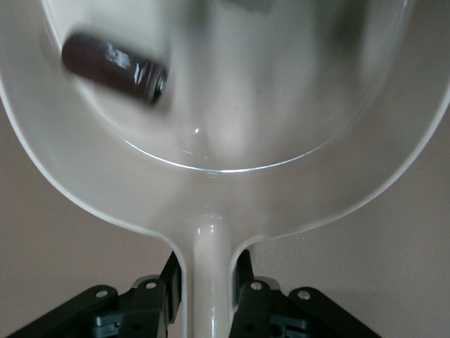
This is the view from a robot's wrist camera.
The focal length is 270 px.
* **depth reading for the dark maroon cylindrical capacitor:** 155 mm
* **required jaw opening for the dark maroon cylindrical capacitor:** 24 mm
